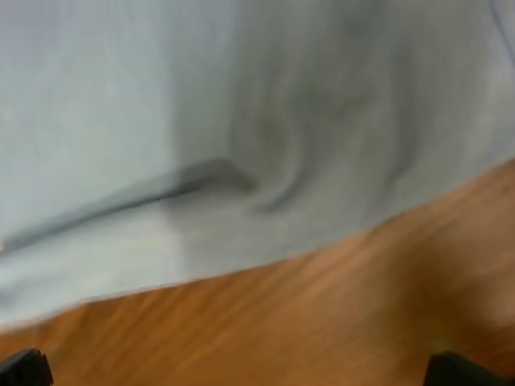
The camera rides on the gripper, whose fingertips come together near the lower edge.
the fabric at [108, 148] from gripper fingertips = 12cm
